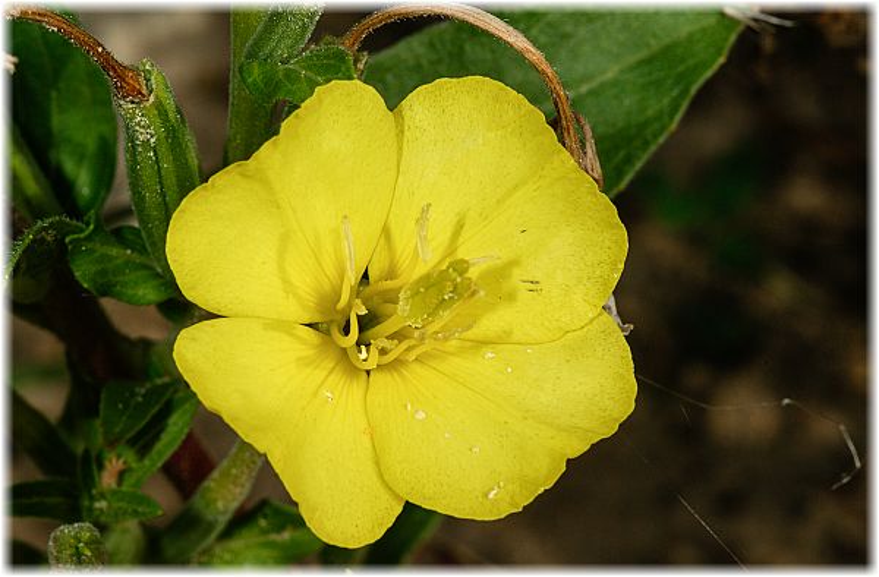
Input: I want to know how far the evening primrose flower at (405, 306) is from the flower petal at (495, 416). Answer in cm.
Output: approx 1.3 cm
Input: How wide is the green leaf at (588, 63) from the gripper's point of view? Answer in cm.
Output: I'd put it at 2.0 cm.
Input: Can you estimate how wide the evening primrose flower at (405, 306) actually is? Answer in cm.
Output: About 4.2 cm across.
Input: Tell me how long the flower petal at (495, 416) is, end to end. Answer in cm.
Output: 2.4 cm, roughly.
